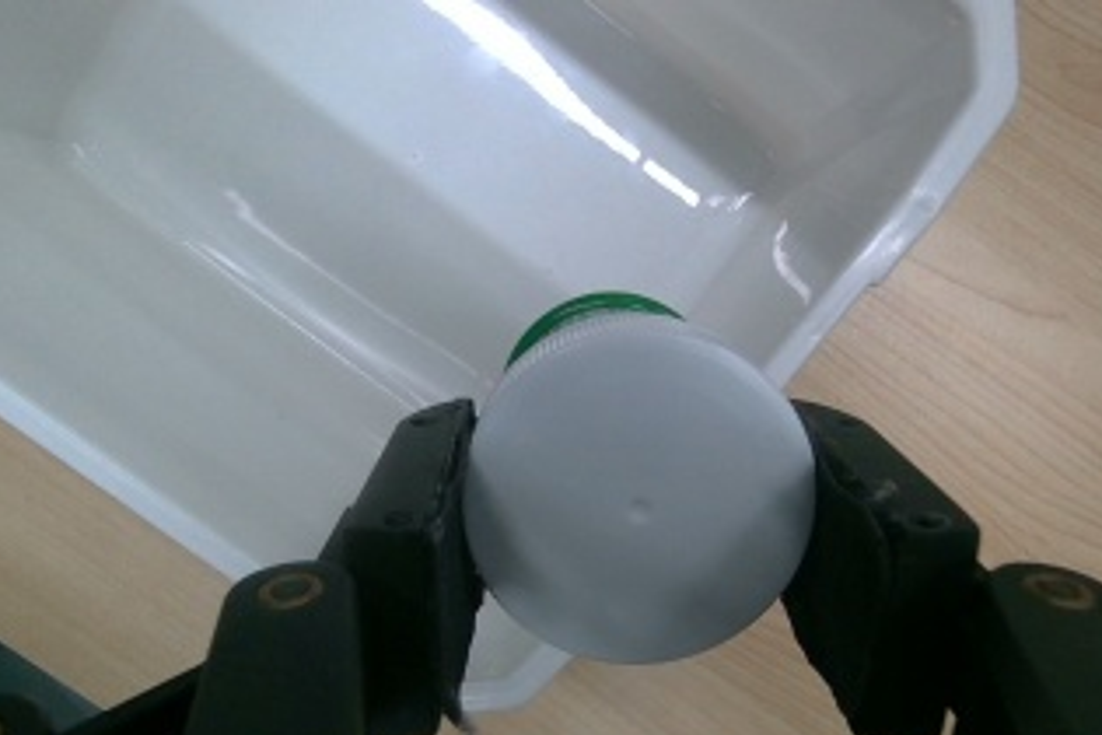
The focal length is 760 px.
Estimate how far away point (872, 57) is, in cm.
17.7
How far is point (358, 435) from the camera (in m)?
0.259
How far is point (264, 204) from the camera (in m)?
0.268
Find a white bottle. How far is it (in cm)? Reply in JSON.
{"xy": [641, 456], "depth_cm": 8.8}
